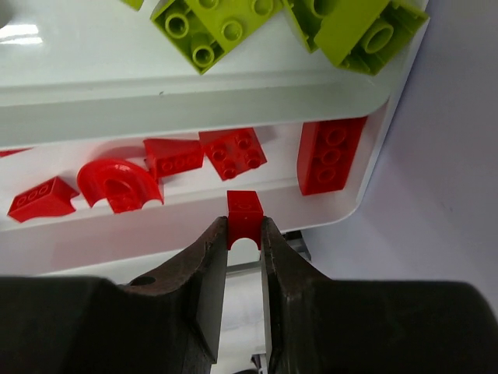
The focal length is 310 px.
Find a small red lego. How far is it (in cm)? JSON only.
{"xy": [234, 151], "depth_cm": 18.1}
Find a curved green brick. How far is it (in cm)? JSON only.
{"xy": [363, 33], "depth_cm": 11.8}
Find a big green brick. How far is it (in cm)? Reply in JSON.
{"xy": [205, 29], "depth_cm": 13.3}
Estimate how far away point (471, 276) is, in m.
0.127
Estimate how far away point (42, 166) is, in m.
0.176
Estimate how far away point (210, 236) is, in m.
0.113
